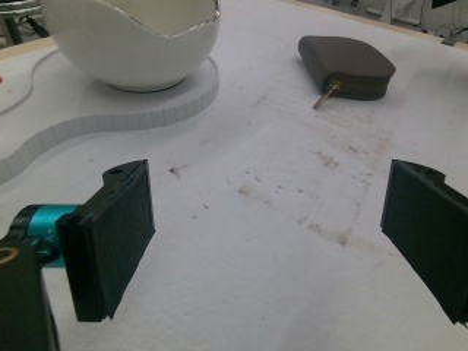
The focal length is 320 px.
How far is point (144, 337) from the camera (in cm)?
13.9
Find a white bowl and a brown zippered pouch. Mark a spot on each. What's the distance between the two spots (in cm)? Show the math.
White bowl: pixel (138, 41), depth ≈ 21.7 cm
Brown zippered pouch: pixel (345, 63), depth ≈ 32.7 cm
Offset in the image plane ≈ 18.1 cm
Depth offset = 32.7 − 21.7 = 11.0 cm
Total distance = √(offset in the image plane² + depth offset²) = √(18.1² + 11.0²) = 21.2 cm
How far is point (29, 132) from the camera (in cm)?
21.7
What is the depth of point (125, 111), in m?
0.25
